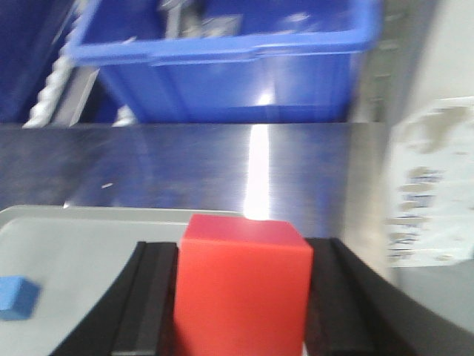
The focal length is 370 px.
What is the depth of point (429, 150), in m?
0.782
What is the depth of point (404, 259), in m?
1.138
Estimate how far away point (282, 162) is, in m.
0.461
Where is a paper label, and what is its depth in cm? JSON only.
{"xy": [429, 193], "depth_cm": 89.7}
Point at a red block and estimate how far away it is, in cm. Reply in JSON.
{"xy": [242, 285], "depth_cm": 9.5}
